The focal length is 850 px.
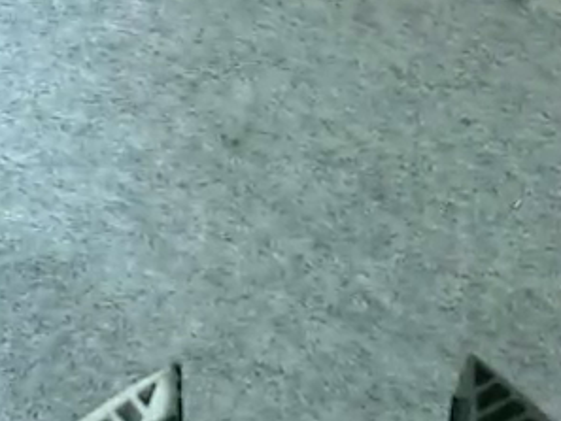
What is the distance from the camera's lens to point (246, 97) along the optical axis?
1.167 feet

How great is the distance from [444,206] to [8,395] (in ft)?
0.59

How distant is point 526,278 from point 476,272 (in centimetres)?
2.0

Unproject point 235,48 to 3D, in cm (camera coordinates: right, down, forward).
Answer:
(-2.0, -7.0, 37.7)

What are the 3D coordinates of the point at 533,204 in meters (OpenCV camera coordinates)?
(0.103, -0.002, 0.347)

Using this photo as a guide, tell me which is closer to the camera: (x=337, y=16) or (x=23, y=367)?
(x=23, y=367)

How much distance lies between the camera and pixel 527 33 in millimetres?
436

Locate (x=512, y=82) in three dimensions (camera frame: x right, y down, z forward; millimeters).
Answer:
(109, -60, 404)

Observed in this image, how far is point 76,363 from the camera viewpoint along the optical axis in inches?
9.92

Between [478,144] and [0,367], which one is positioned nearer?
[0,367]

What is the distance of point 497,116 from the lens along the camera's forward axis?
0.38 metres

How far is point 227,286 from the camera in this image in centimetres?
28.4

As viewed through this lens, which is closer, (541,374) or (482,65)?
(541,374)

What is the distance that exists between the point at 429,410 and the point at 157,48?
0.19 metres

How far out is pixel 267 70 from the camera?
1.217ft

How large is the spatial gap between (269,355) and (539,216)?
0.14 meters

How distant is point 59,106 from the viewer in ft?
1.08

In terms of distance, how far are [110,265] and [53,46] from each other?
11.7 cm

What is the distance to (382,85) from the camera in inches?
15.01

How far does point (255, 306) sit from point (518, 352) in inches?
3.63

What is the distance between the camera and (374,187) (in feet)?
1.09
